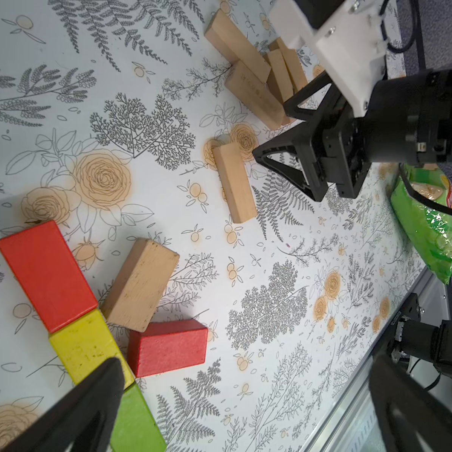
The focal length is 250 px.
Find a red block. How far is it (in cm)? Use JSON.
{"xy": [36, 253], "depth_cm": 14.9}
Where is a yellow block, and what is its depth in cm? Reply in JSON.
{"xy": [84, 344], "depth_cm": 16.3}
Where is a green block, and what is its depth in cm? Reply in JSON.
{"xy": [137, 434], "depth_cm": 18.3}
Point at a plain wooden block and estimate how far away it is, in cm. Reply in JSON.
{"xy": [144, 275], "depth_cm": 18.7}
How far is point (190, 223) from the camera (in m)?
0.24
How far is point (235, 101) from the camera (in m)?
0.27
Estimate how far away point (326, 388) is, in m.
0.37
